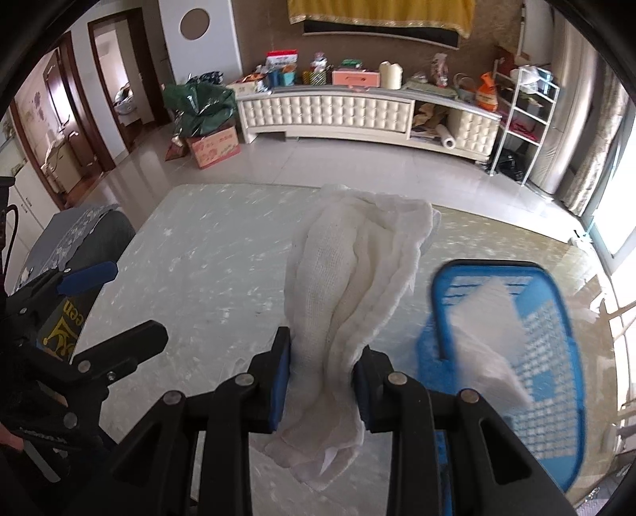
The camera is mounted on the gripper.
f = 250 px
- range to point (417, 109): 124.7 centimeters
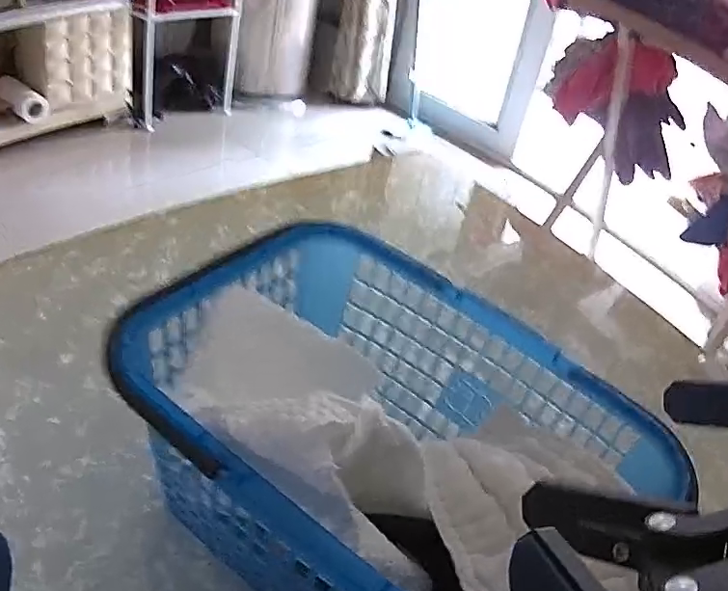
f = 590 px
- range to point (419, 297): 34.5 centimeters
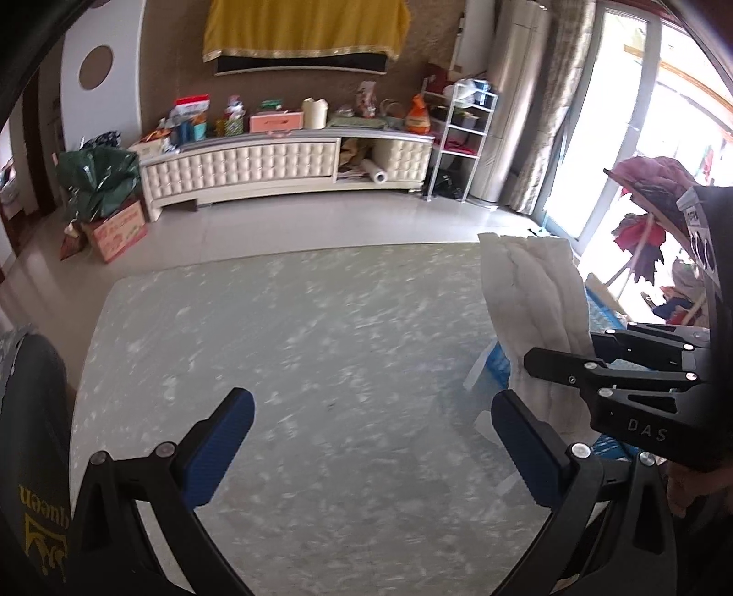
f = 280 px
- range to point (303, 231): 128.3 centimeters
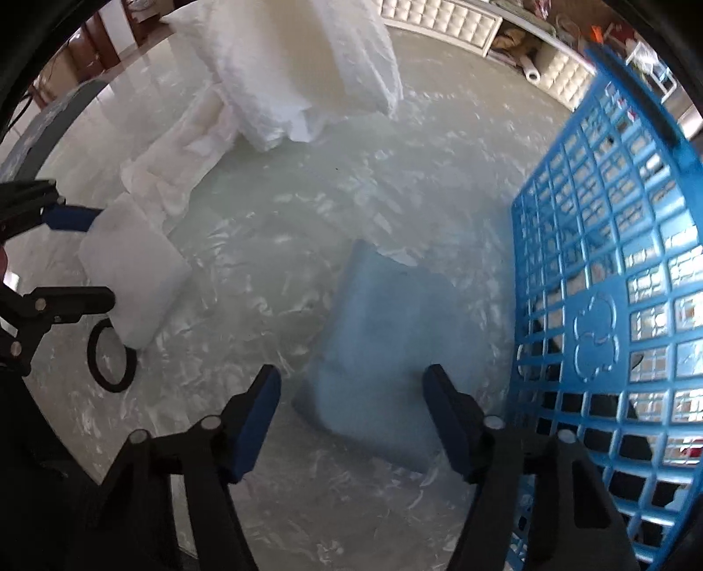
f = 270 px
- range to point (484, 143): 16.5 centimeters
